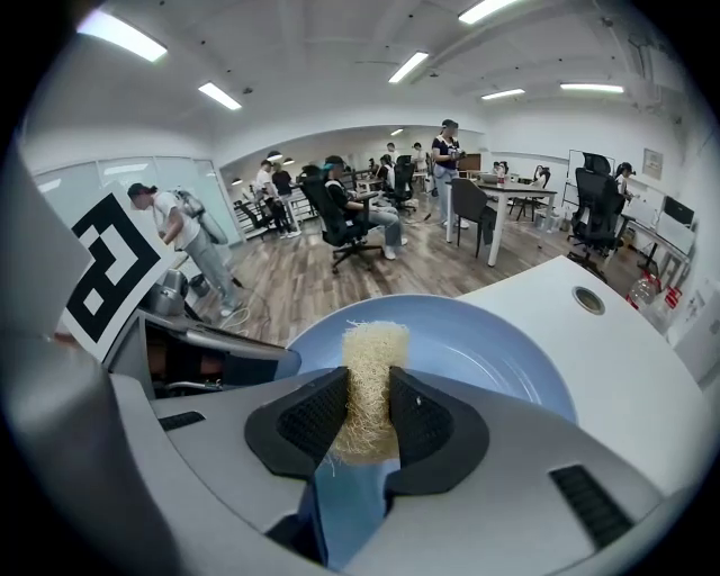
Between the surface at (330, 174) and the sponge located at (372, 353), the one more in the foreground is the sponge located at (372, 353).
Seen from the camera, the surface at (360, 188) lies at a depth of 394 cm.
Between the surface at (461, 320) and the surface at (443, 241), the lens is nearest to the surface at (461, 320).
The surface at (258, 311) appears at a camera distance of 152 cm.
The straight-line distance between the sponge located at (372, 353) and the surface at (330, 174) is 185 cm.
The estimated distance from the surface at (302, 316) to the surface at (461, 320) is 138 cm.
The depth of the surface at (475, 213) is 141 cm.
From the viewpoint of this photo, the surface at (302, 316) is 136 cm away.
